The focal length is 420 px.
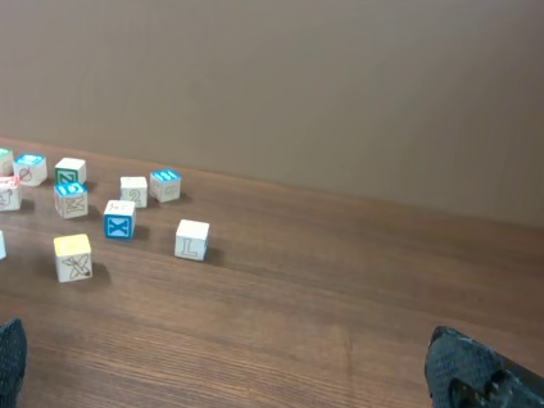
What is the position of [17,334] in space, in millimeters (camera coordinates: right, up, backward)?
(-57, -29, -87)

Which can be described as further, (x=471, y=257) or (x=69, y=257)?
(x=471, y=257)

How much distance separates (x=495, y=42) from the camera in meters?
0.542

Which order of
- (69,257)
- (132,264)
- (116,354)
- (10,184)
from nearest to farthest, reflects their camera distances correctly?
(116,354) → (69,257) → (132,264) → (10,184)

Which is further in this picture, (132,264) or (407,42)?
(407,42)

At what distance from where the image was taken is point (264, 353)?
335 millimetres

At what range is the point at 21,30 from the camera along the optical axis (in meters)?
0.554

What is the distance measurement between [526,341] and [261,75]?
1.392 feet

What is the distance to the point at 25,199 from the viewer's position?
46.6cm

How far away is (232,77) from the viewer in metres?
0.574

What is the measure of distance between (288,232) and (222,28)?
11.19 inches

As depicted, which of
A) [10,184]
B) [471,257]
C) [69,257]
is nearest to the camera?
[69,257]

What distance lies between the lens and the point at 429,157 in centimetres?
61.2

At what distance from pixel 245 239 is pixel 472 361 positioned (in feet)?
1.320

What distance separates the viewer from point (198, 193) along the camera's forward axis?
563mm

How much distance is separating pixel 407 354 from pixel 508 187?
0.373m

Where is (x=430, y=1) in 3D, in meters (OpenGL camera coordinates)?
(0.193, 0.248, -0.524)

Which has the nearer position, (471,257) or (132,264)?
(132,264)

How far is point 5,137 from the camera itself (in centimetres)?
62.3

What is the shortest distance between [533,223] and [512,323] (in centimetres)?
27.8

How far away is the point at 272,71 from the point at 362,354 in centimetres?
38.0

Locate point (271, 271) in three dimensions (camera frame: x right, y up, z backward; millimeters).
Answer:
(-2, -69, -433)

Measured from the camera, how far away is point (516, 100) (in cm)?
57.2
